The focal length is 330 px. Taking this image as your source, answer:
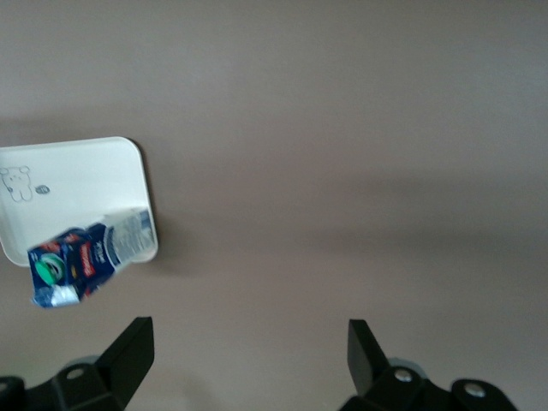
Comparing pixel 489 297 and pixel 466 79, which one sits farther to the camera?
pixel 489 297

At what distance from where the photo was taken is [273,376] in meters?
0.639

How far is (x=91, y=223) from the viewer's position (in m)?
0.590

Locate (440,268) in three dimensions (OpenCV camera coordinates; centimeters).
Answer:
(27.2, 10.2, 54.5)

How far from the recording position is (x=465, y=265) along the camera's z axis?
1.767 feet

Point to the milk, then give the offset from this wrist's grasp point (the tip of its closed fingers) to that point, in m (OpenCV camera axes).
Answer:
(86, 257), offset (-0.230, 0.005, 0.255)

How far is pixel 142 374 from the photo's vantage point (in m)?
0.136

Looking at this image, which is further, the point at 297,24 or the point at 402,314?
the point at 402,314

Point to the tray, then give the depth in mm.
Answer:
[77,180], 571 mm

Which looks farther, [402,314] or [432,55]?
[402,314]

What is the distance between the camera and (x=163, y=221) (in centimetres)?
57.7

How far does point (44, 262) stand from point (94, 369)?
342mm

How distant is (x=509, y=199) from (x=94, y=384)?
58.1cm

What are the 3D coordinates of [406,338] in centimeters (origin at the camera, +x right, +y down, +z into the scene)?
(23.2, 23.5, 58.6)

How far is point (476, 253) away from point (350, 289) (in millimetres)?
211

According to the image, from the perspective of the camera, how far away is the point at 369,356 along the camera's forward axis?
0.116 meters

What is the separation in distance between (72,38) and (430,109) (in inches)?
21.98

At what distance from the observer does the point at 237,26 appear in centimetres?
48.2

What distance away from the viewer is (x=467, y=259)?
0.536m
